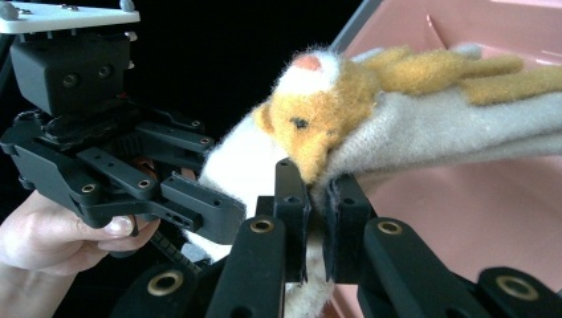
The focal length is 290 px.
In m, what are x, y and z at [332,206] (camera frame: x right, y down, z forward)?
(0.015, 0.013, 0.082)

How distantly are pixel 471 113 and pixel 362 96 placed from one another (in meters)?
0.046

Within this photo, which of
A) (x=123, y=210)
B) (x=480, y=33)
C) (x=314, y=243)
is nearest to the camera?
(x=314, y=243)

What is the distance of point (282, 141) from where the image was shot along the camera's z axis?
10.8 centimetres

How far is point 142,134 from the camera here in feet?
0.559

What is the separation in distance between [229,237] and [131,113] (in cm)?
11.0

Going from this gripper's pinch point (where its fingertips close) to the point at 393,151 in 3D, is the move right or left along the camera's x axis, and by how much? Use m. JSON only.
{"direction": "right", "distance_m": 0.029}

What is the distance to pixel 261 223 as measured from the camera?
2.71 inches

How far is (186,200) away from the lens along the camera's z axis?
5.23 inches

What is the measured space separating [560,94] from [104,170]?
0.195 metres

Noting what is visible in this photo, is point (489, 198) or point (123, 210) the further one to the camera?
point (489, 198)

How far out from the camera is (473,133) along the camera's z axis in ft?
0.335

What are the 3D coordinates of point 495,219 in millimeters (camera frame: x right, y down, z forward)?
(137, 39, 182)

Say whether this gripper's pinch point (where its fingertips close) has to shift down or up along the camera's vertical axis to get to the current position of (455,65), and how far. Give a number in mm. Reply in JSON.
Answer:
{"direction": "up", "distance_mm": 44}

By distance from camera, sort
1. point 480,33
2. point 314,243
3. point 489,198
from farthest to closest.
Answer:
1. point 480,33
2. point 489,198
3. point 314,243

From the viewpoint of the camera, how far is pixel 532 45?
0.631 ft

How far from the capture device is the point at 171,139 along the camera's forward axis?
0.570 feet

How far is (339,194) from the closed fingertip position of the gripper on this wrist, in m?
0.031

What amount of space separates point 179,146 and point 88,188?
0.058 m

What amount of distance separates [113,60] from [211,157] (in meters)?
0.084

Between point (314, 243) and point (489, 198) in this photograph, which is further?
point (489, 198)

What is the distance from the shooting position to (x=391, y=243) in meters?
0.062

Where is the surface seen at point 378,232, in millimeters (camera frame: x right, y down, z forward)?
(23, 17, 66)

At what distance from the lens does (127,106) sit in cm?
18.3

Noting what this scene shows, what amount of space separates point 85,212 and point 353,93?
123 mm

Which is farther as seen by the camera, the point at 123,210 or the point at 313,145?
the point at 123,210

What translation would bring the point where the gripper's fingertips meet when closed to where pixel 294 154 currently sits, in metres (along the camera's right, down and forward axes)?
(-0.004, -0.008, -0.011)
